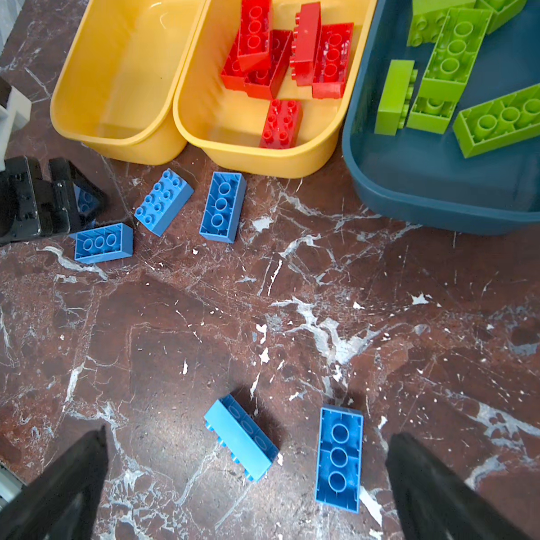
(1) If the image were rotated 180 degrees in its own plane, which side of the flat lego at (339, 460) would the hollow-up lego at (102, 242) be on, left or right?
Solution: right
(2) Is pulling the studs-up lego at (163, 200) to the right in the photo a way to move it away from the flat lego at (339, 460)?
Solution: no
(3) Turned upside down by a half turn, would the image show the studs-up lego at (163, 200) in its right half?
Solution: yes
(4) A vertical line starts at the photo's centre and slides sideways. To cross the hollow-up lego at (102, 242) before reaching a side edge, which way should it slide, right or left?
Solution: left
